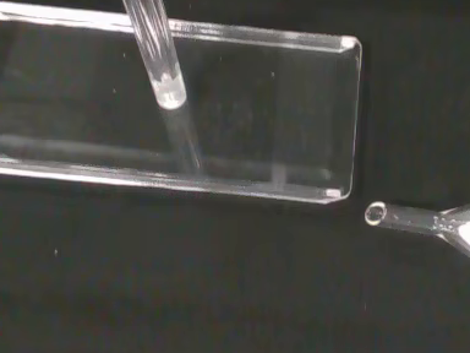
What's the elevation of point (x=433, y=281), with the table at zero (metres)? ~0.000 metres
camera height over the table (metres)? ~0.361 metres
